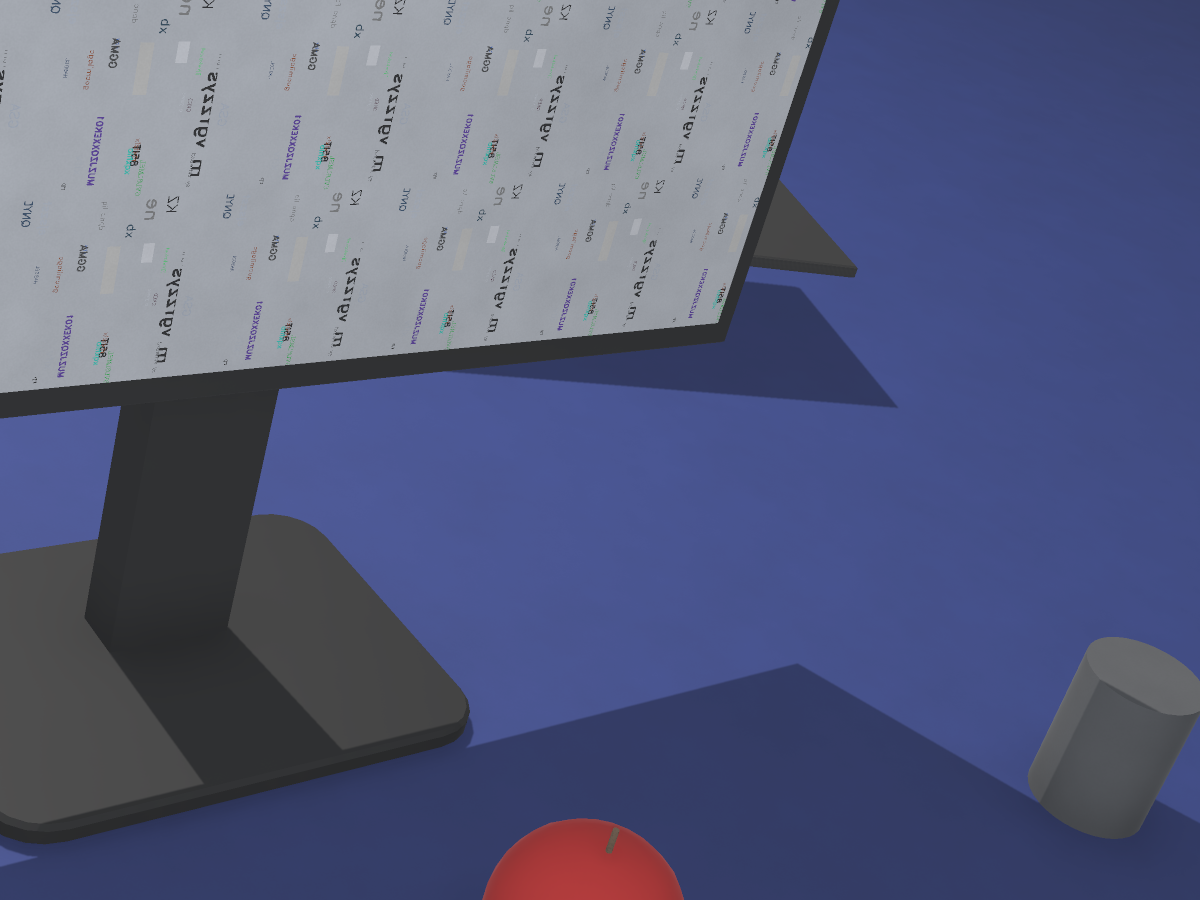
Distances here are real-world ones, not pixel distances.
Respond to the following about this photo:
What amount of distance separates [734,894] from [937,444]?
48.3 centimetres

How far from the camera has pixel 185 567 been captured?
32.14 inches

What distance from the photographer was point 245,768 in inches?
30.63

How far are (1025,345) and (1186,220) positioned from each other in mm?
440

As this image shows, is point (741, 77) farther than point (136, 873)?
Yes

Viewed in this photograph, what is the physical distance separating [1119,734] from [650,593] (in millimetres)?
240

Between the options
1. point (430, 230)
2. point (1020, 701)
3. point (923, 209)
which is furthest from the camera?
point (923, 209)

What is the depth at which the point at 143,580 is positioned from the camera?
806mm

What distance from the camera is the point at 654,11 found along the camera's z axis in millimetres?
789

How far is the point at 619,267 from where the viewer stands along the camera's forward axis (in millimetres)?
860

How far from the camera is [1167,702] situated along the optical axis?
885 mm

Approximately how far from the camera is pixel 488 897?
2.316 feet

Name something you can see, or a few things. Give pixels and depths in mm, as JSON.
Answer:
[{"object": "cylinder", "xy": [1115, 737], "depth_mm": 887}]

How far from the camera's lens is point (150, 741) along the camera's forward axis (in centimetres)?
77.7

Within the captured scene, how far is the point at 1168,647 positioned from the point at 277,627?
0.51m

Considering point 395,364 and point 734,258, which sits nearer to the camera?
point 395,364

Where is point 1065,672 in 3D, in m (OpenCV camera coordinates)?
(0.245, 0.117, 1.030)

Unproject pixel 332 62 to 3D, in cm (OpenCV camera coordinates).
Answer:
(-9.7, -14.0, 70.9)
